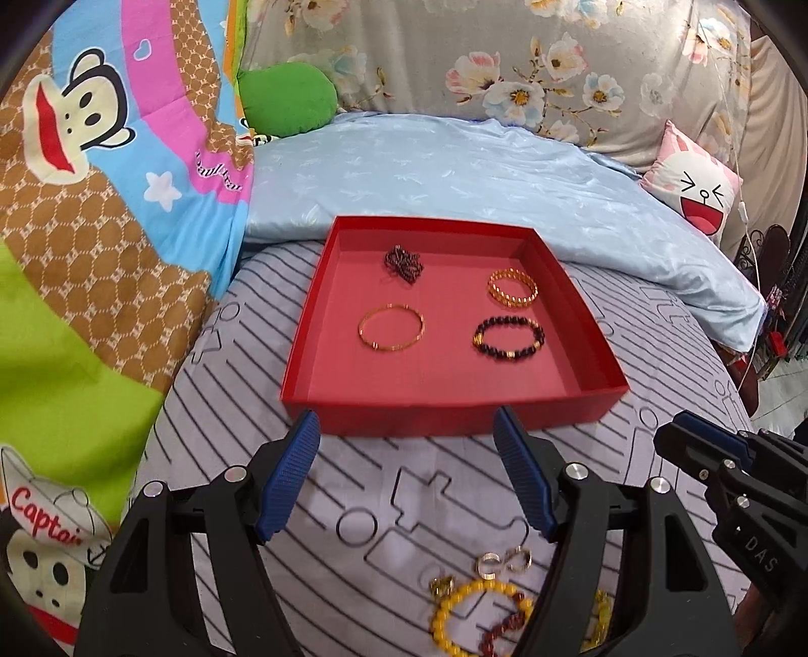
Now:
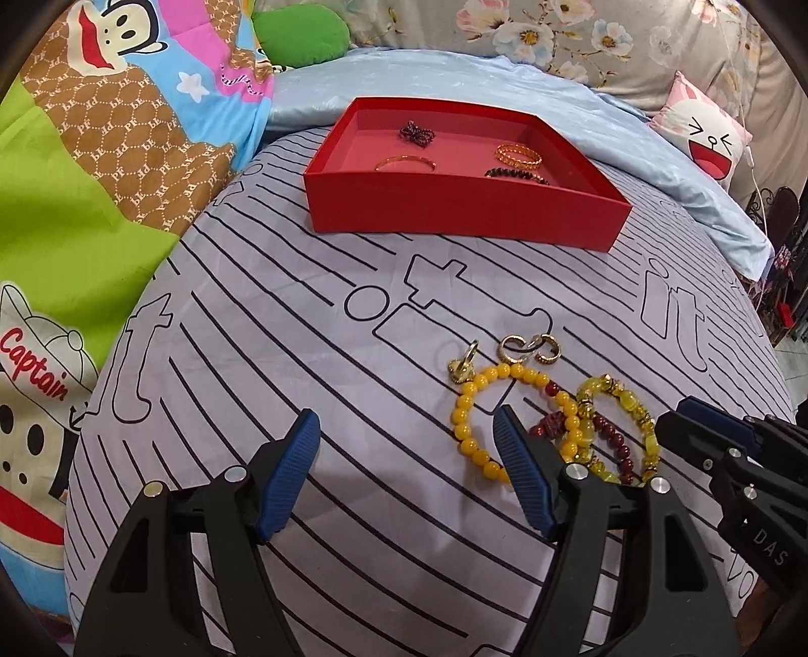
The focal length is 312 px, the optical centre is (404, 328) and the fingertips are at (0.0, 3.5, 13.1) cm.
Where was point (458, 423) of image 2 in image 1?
[436, 630]
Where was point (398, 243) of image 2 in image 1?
[384, 453]
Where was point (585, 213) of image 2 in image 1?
[577, 404]
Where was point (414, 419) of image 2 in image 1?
[401, 626]
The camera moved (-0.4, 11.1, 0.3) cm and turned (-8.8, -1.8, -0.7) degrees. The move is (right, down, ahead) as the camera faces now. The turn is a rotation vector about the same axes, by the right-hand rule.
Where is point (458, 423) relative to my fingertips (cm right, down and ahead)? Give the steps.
Match in image 1: (436, 630)
Lens distortion: too large to triangulate
Depth ~ 13.5 cm
Right of the camera ~ 2.5 cm
Down from the camera ~ 4.3 cm
From the fingertips = (right, down, depth) - fingertips = (2.5, 4.3, 13.5) - (0.0, 3.5, 13.1) = (2.5, 0.8, 0.4) cm
Between the fingers? maybe
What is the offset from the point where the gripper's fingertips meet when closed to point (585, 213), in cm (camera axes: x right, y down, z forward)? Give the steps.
Match in image 1: (577, 404)
Lens distortion: too large to triangulate
Depth ~ 18.9 cm
Right of the camera ~ 13.3 cm
Down from the camera ~ -8.4 cm
From the fingertips = (right, down, depth) - fingertips = (13.3, -8.4, 18.9) - (0.0, 3.5, 13.1) = (13.3, -11.9, 5.8) cm
Between the fingers? no
